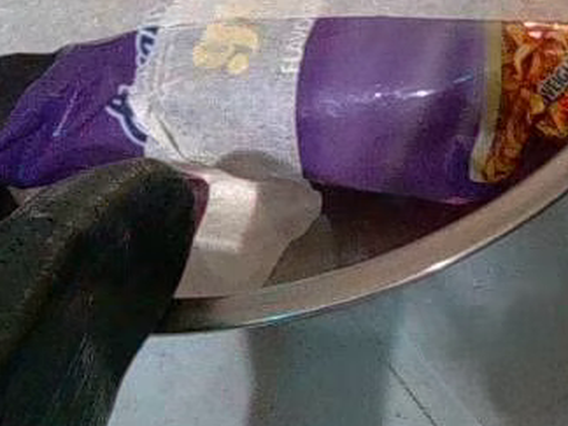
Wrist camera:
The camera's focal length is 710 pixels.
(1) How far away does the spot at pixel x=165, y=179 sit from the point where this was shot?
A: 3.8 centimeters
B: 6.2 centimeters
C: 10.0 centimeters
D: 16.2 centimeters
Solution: C
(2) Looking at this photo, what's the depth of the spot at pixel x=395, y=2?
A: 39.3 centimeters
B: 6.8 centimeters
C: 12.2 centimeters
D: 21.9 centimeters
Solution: C
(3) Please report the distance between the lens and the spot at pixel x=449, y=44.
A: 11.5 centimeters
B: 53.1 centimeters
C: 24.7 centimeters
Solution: A
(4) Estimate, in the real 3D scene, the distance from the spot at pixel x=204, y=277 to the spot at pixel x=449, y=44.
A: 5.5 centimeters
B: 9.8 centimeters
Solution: A
